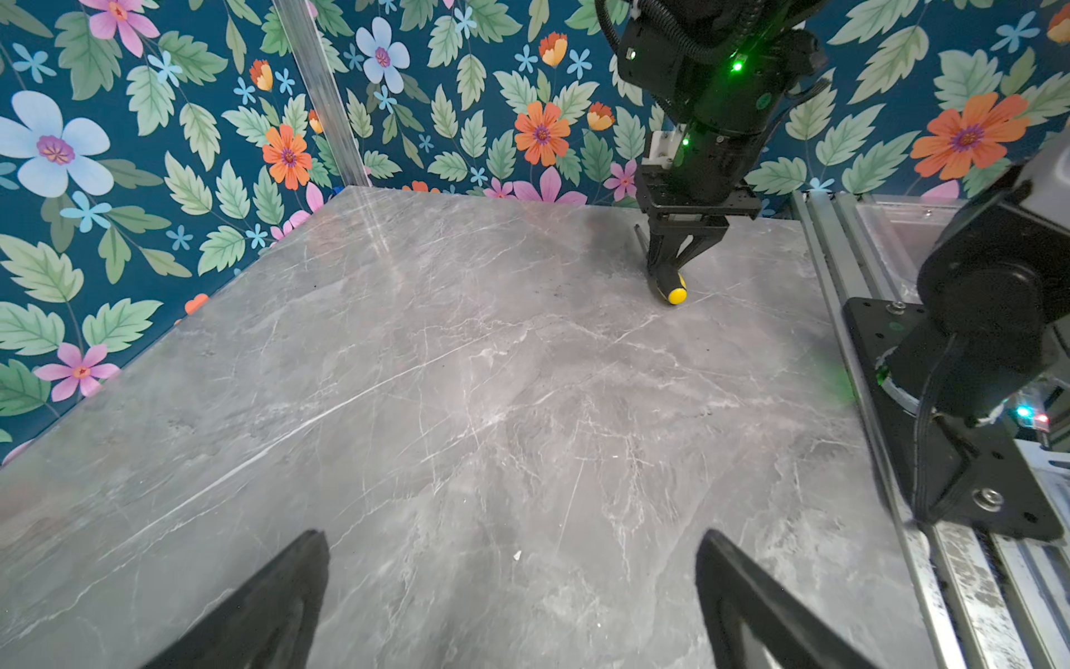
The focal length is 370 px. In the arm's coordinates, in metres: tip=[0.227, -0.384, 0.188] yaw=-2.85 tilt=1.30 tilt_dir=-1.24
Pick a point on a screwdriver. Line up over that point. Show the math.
Screwdriver: at (677, 298)
Spot straight below the gripper: below the image
Gap right in the image ≈ 0.154 m
Gap up in the image ≈ 0.266 m
Image right, in the arm's axes = (cos(yaw), sin(yaw)) = (cos(-2.85), sin(-2.85)) = (-0.958, -0.287)
Image up, in the arm's axes = (-sin(yaw), cos(yaw)) = (0.287, -0.958)
Move = gap right * image right + gap up * image up = 0.154 * (-0.958, -0.287) + 0.266 * (0.287, -0.958) = (-0.071, -0.299) m
Target = tip + move = (0.227, -0.384) + (-0.071, -0.299) = (0.156, -0.683) m
Distance to move = sqrt((-0.071)^2 + (-0.299)^2) = 0.307 m
Already lined up (within 0.02 m)? 0.307 >= 0.02, so no
